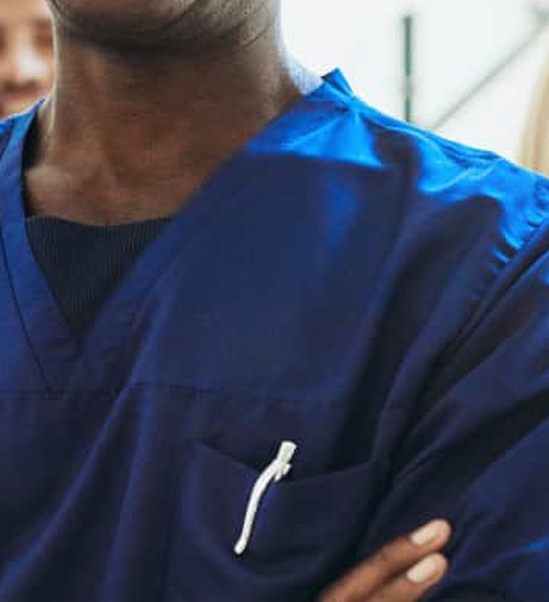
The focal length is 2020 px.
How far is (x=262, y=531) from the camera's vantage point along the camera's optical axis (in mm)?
1011

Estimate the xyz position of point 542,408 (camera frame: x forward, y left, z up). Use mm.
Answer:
(1019, -134, -54)

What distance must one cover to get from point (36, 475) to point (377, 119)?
11.6 inches

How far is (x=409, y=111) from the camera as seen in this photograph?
156 inches

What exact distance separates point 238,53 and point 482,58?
10.5ft

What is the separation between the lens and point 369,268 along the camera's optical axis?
1076 millimetres

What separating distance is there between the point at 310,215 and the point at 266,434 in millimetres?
138

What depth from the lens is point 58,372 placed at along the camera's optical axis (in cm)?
108

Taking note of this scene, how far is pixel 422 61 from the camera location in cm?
410

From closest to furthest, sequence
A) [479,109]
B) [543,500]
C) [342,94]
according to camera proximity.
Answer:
1. [543,500]
2. [342,94]
3. [479,109]

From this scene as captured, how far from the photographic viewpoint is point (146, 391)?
1053mm

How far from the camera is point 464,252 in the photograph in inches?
41.9

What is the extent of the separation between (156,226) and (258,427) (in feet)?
0.50

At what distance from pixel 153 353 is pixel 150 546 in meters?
0.10

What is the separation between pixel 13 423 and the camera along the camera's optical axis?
1.07 metres

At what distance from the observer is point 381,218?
3.62 ft

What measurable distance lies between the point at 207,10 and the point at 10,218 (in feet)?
0.57

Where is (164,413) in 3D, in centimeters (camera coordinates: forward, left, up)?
(104, 6, -6)

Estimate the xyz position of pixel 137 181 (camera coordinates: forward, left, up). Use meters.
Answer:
(1.15, 0.08, 0.07)

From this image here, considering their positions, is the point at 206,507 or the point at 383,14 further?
the point at 383,14

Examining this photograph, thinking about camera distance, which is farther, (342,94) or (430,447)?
(342,94)

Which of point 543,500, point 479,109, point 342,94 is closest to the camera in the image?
point 543,500
